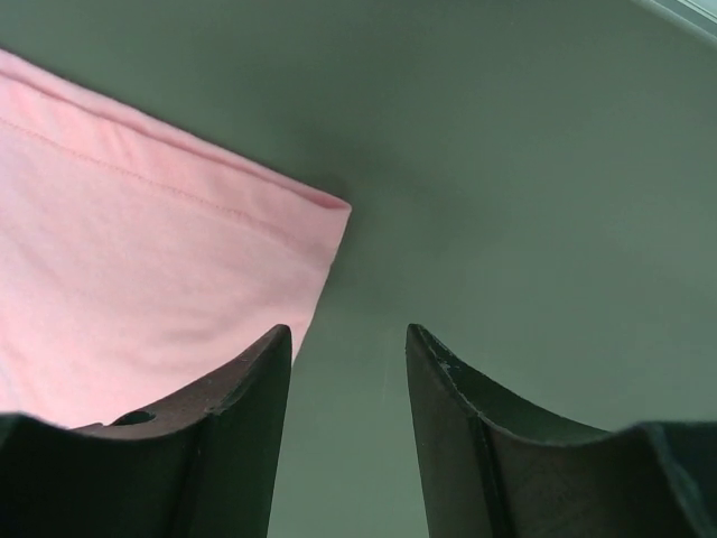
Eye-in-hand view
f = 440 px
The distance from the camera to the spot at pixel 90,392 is 22.0 cm.
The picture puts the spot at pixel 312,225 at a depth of 17.4 cm.
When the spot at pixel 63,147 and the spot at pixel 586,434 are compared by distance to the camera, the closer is the spot at pixel 586,434.
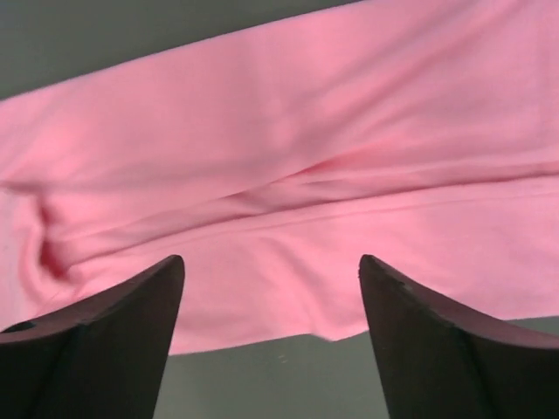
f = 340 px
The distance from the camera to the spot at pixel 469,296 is 24.3 cm.
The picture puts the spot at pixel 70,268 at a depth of 26.9 cm.
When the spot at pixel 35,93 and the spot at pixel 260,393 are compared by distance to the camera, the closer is the spot at pixel 35,93.
